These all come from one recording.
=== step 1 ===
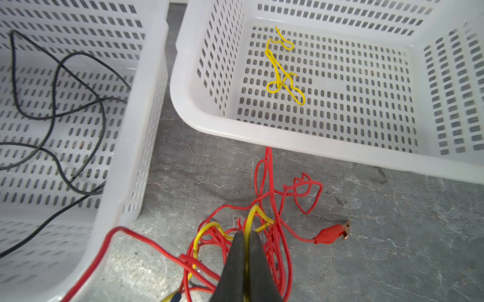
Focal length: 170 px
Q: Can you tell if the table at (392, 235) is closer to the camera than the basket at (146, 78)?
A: no
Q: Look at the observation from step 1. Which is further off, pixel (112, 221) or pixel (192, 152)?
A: pixel (192, 152)
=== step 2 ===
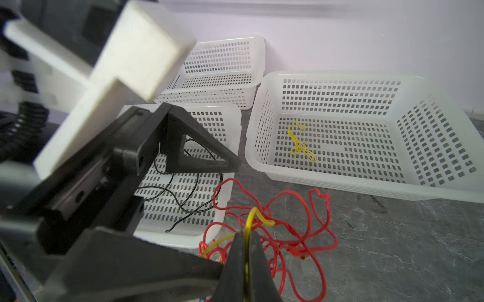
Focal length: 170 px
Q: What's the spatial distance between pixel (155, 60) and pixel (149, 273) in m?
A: approx. 0.077 m
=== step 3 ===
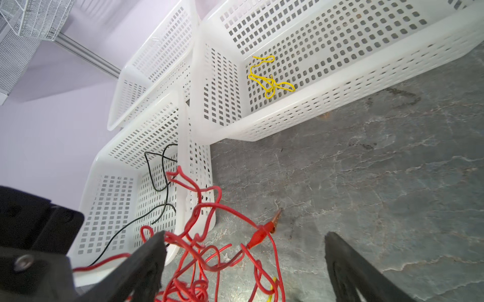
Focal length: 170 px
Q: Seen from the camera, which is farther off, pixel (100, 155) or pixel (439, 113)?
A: pixel (100, 155)
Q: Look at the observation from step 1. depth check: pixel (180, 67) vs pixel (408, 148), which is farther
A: pixel (408, 148)
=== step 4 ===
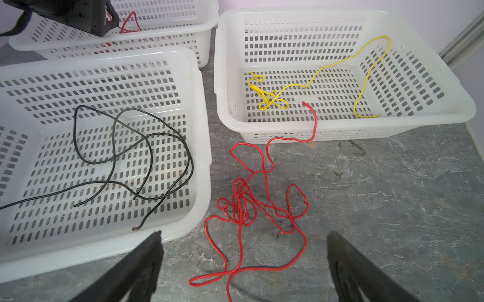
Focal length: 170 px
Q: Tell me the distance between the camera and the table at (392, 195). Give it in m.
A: approx. 0.275 m
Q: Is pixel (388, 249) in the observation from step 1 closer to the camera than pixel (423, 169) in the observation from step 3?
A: no
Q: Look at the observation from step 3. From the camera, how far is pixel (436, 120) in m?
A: approx. 0.178 m
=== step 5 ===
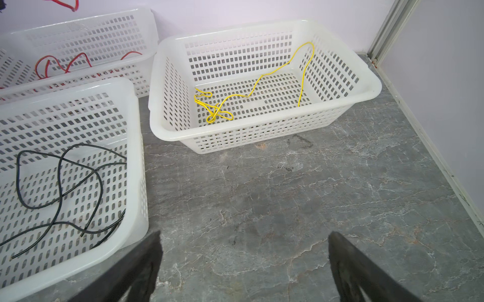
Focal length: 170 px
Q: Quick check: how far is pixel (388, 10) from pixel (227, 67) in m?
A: approx. 0.449 m
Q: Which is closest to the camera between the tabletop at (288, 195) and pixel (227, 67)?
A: the tabletop at (288, 195)
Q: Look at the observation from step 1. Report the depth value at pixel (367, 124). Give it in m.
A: approx. 0.235 m
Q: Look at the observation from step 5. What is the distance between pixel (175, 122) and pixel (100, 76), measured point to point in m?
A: approx. 0.174 m
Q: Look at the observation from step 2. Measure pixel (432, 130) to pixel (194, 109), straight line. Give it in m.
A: approx. 0.464 m
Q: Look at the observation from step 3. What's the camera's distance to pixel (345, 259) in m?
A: approx. 0.075 m
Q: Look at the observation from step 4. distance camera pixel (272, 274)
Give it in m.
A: approx. 0.225 m
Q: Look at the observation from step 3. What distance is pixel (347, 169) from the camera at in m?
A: approx. 0.209 m
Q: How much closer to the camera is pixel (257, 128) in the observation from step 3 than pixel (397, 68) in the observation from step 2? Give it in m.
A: 0.212 m
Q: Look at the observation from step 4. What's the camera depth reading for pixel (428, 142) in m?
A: approx. 0.321 m
